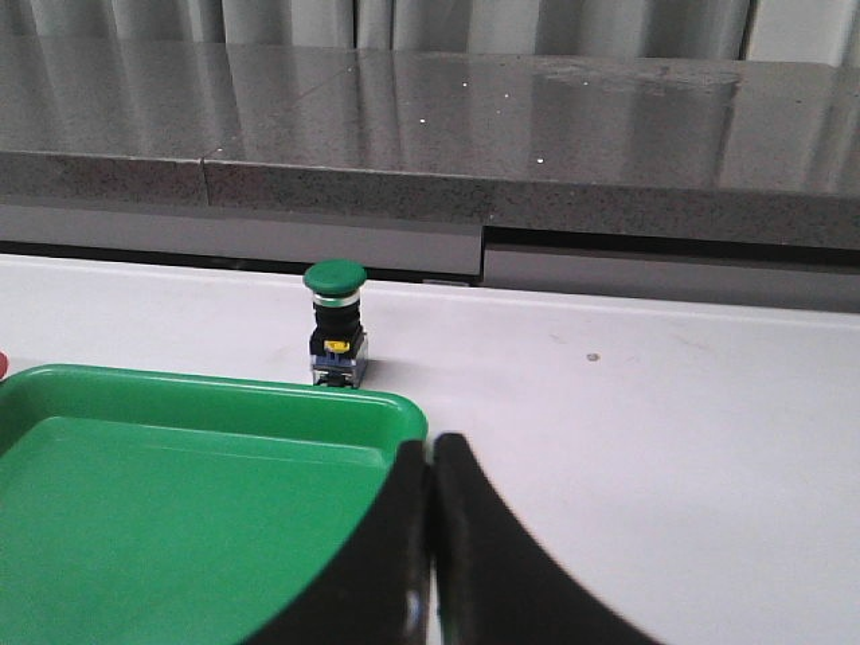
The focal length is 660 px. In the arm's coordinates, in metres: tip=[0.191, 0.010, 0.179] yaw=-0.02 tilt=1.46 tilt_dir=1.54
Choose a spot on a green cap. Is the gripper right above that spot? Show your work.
Green cap: at (332, 276)
Where the gripper would land: below the image
Gap right in the image ≈ -0.058 m
Gap up in the image ≈ 0.274 m
Image right, in the arm's axes = (cos(yaw), sin(yaw)) = (cos(-0.02), sin(-0.02)) = (1.000, -0.020)
Image up, in the arm's axes = (-sin(yaw), cos(yaw)) = (0.020, 1.000)
Move = gap right × image right + gap up × image up = -0.058 × (1.000, -0.020) + 0.274 × (0.020, 1.000) = (-0.053, 0.275) m
New position = tip + move = (0.191, 0.010) + (-0.053, 0.275) = (0.138, 0.285) m
Length of the move = √((-0.053)² + 0.275²) = 0.280 m
Lined up (within 0.02 m)? 0.280 ≥ 0.02, so no
